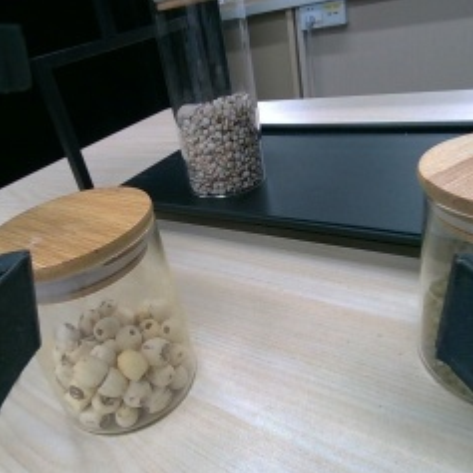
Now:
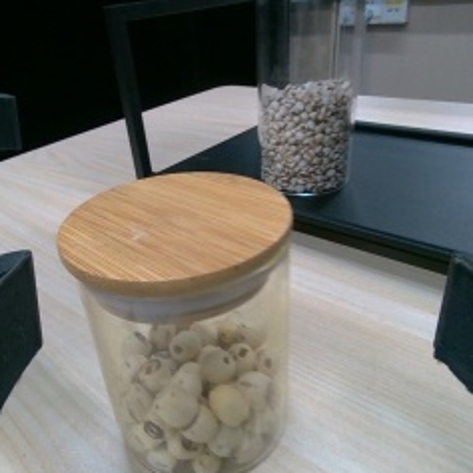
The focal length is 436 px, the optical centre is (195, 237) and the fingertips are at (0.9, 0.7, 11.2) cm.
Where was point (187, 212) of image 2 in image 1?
[75, 219]
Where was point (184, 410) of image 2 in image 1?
[95, 371]
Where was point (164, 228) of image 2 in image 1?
[55, 233]
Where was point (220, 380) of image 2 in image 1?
[127, 347]
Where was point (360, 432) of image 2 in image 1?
[252, 377]
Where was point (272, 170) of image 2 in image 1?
[196, 179]
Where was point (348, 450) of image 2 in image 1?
[240, 391]
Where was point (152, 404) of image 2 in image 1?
[72, 371]
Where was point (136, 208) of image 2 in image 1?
[39, 222]
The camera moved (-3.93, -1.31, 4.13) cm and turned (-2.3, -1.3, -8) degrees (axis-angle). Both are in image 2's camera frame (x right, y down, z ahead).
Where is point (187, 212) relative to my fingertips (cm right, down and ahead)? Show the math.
Same point in image 1: (75, 219)
Lens distortion: small
Corrected for the turn = (75, 219) rotated by (2.3, 1.3, 8) degrees = (90, 186)
Parallax in x = 90 - 187 = -97 px
Pixels from centre = 90 - 195 = -105 px
Depth = (focal length * move right - pixels from centre * move ahead) / parallax = (436 * (-3.93) - (-105) * 4.13) / (-97) = (-1713.48 - (-433.65)) / (-97) = -1279.83 / (-97) = 13.2 cm
Right of the camera = (x - centre x) * depth / focal length = (187 - 195) * 13.2 / 436 = -0.2 cm
Down from the camera = (y - centre y) * depth / focal length = (212 - 237) * 13.2 / 436 = -0.8 cm
From the fingertips = (right, down, depth) - fingertips = (-0.2, -0.8, 13.2) - (0.9, 0.7, 11.2) = (-1.1, -1.5, 2.0) cm
Between the fingers? no
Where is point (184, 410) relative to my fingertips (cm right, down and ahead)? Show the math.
Same point in image 1: (95, 371)
Lens distortion: small
Corrected for the turn = (95, 371) rotated by (2.3, 1.3, 8) degrees = (90, 337)
Parallax in x = 90 - 184 = -94 px
Pixels from centre = 90 - 195 = -105 px
Depth = (focal length * move right - pixels from centre * move ahead) / parallax = (436 * (-3.93) - (-105) * 4.13) / (-94) = (-1713.48 - (-433.65)) / (-94) = -1279.83 / (-94) = 13.6 cm
Right of the camera = (x - centre x) * depth / focal length = (184 - 195) * 13.6 / 436 = -0.3 cm
Down from the camera = (y - centre y) * depth / focal length = (410 - 237) * 13.6 / 436 = 5.4 cm
From the fingertips = (right, down, depth) - fingertips = (-0.3, 5.4, 13.6) - (0.9, 0.7, 11.2) = (-1.2, 4.7, 2.4) cm
Between the fingers? no
